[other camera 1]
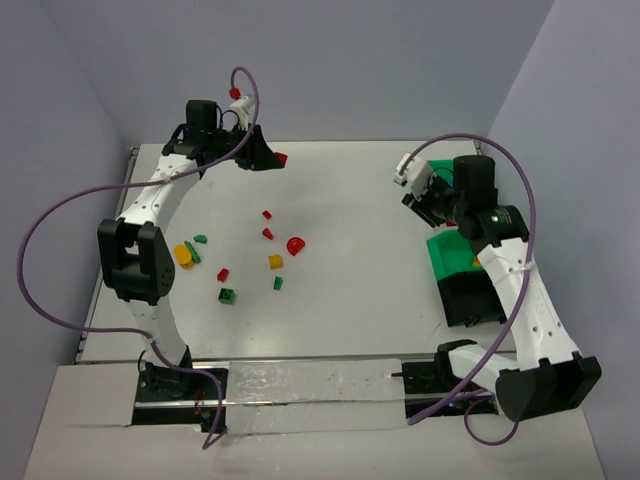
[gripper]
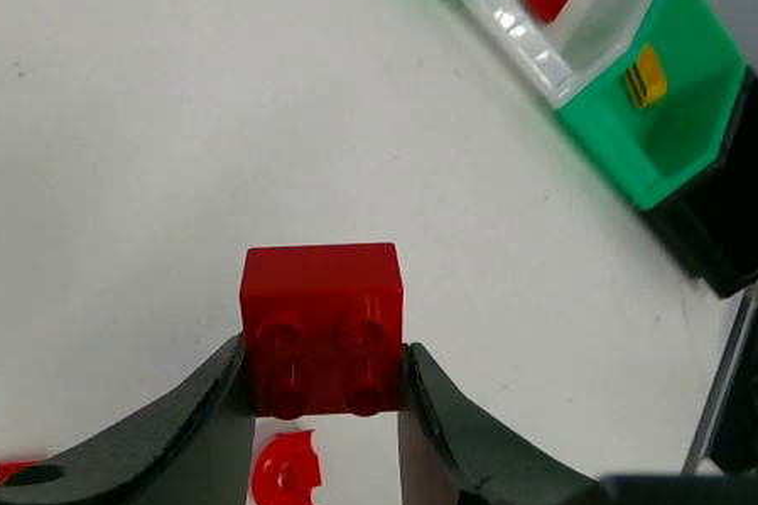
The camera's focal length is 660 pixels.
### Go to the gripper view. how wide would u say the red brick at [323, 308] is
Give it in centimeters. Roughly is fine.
3

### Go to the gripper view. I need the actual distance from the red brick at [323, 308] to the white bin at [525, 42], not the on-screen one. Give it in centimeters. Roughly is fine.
45

